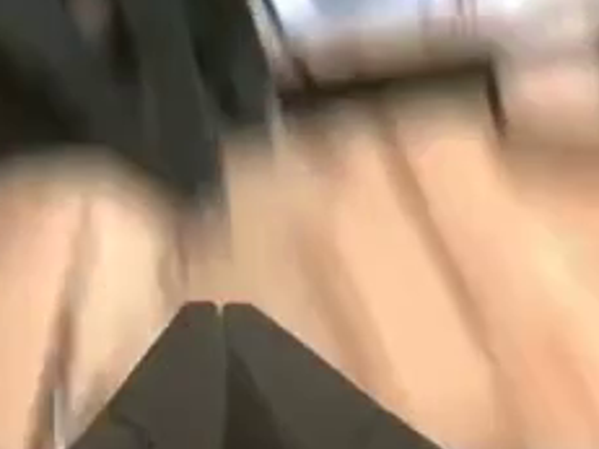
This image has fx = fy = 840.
Q: Which one is farther, camera-wise: pixel (6, 369) or pixel (296, 115)?
A: Pixel (296, 115)
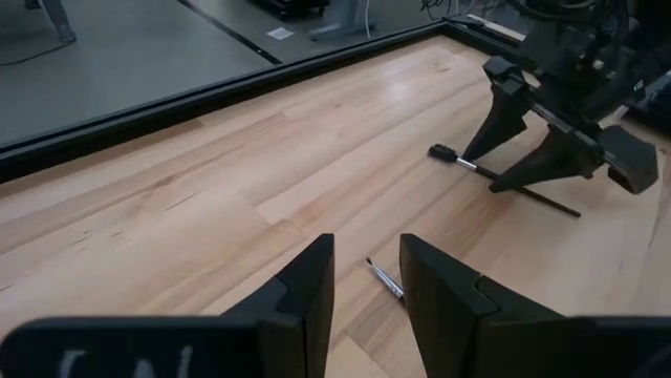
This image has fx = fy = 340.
Q: Which one is farther, camera-wise: pixel (98, 265) or pixel (379, 27)?
A: Pixel (379, 27)
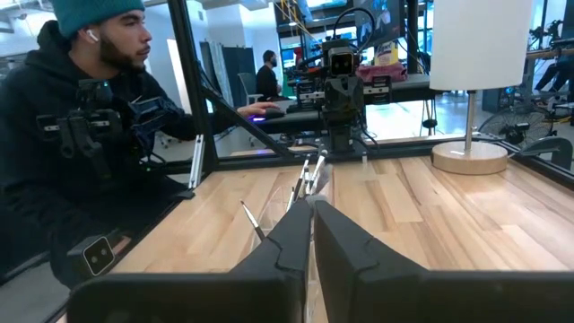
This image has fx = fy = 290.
Q: Which one is farther, camera-wise: pixel (193, 64) or pixel (458, 167)?
A: Pixel (193, 64)
